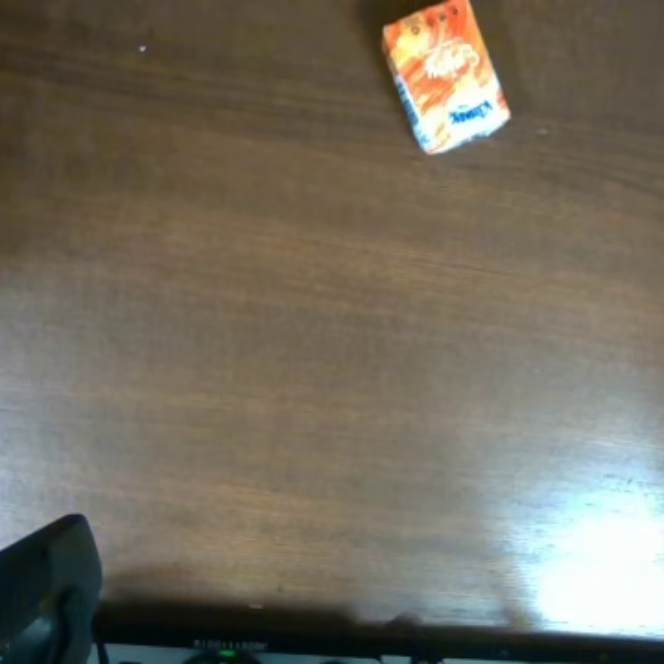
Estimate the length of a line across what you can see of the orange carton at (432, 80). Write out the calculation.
True size ≈ 5.5 cm
Edges: (399, 93), (489, 60)
Size in the image = √((489 − 399)² + (93 − 60)²) = 96 px
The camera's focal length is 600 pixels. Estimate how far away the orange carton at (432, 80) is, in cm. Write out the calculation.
Depth = focal length × true size / size in the image = 600 × 5.5 / 96 = 34.4 cm
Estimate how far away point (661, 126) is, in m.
0.395
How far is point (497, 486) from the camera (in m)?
0.411
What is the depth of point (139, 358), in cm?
36.4
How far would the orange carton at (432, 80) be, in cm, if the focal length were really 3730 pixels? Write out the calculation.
Depth = focal length × true size / size in the image = 3730 × 5.5 / 96 = 213.7 cm
